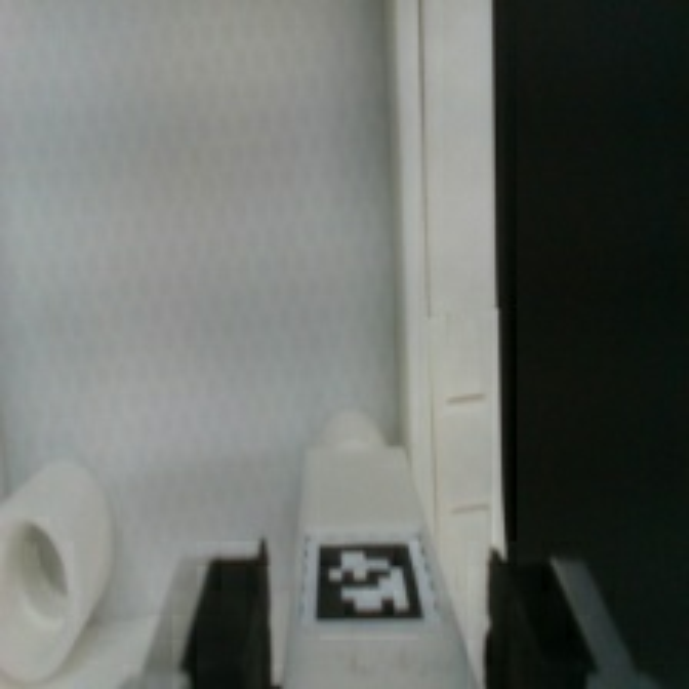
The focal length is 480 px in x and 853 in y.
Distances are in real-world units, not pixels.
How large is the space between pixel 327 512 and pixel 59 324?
0.362 ft

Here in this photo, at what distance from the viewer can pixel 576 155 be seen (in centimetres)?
17.3

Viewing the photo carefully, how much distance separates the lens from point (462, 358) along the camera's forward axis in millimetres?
147

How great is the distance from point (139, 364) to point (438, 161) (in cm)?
10.9

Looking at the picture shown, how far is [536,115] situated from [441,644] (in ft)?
0.412

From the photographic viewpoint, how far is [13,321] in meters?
0.167

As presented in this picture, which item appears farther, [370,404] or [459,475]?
[370,404]

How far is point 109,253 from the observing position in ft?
0.546

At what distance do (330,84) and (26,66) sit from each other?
0.100 m

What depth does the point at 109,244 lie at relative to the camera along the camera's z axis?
0.166m

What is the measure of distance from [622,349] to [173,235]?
0.163 m

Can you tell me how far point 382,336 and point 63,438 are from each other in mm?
114

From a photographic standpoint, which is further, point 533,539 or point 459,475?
point 533,539

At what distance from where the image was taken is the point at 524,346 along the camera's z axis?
17.8 centimetres

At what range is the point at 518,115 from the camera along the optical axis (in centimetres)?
17.1

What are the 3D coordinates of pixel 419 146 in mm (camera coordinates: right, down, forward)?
(21, -32, 142)

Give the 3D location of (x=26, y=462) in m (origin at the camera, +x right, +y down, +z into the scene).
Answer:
(-0.114, 0.025, 0.171)

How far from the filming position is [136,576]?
0.177 metres

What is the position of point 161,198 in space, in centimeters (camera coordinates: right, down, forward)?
(-6.4, -2.7, 16.6)

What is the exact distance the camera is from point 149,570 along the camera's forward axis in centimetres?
17.7
